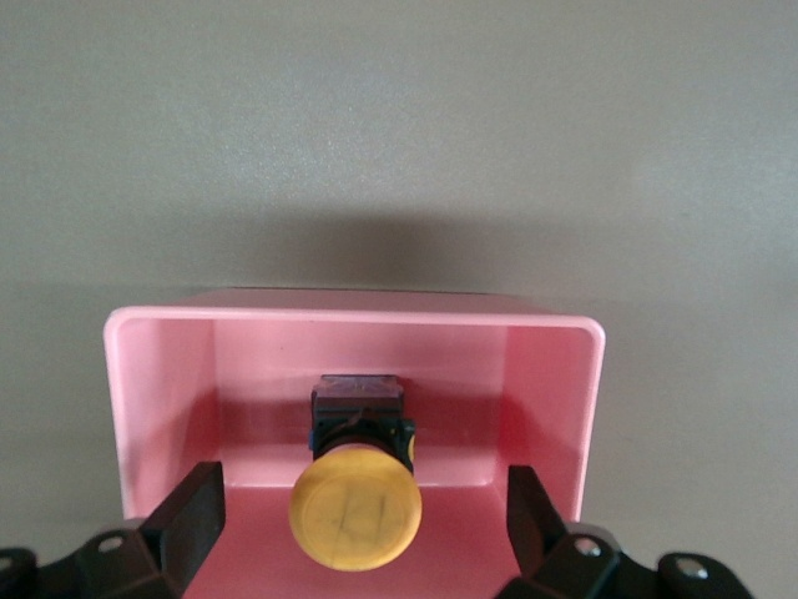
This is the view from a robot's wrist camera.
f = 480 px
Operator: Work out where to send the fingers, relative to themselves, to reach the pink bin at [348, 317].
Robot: 5 millimetres to the left / 57 millimetres up / 16 millimetres back
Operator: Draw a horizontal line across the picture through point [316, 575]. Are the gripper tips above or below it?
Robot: above
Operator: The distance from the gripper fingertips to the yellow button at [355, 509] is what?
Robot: 26 millimetres
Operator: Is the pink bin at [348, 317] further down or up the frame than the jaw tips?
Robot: up
